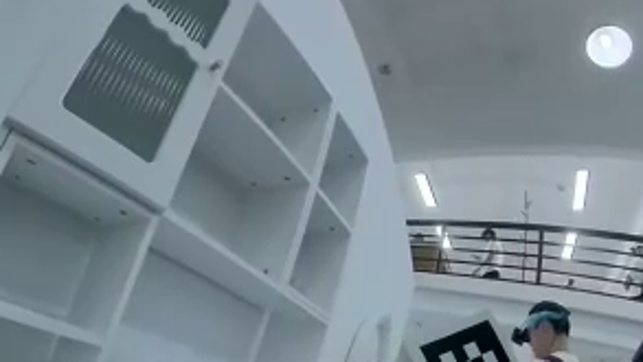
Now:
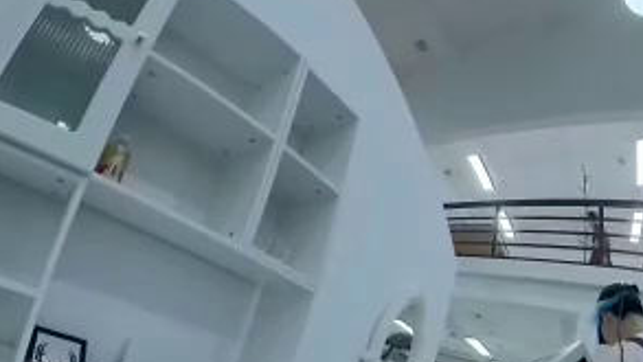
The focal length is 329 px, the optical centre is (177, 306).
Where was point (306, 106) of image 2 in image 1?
[331, 147]
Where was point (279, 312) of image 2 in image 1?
[289, 340]
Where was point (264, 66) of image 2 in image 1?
[295, 101]
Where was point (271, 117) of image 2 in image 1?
[305, 157]
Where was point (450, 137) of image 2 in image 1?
[404, 157]
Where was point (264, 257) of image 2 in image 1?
[295, 295]
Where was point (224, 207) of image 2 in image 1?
[253, 241]
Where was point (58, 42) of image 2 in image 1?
[126, 52]
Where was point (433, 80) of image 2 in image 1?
[393, 103]
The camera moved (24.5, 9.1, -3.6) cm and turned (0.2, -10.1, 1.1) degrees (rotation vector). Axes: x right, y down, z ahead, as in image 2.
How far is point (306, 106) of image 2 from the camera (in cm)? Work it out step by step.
Match in image 1: (331, 147)
Lens distortion: too large to triangulate
Estimated depth ~ 96.4 cm
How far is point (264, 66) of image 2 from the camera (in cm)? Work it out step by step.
Match in image 1: (295, 101)
Lens distortion: too large to triangulate
Estimated depth ~ 89.1 cm
